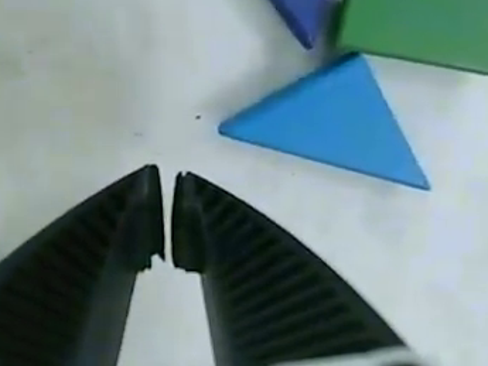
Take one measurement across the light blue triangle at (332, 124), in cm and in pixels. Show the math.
Physical span: about 2.4 cm
Endpoints: (322, 163), (351, 55)
Span in the image = sqrt((351 - 322)^2 + (163 - 55)^2) = 112 px
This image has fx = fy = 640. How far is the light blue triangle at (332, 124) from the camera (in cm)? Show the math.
Distance from the camera = focal length * physical span / span in the image = 640 * 2.4 / 112 = 13.7 cm
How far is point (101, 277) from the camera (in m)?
0.099
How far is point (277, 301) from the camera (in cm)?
9.4
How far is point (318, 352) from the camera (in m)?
0.084
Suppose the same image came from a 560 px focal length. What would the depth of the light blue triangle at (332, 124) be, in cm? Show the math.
Distance from the camera = focal length * physical span / span in the image = 560 * 2.4 / 112 = 12.0 cm
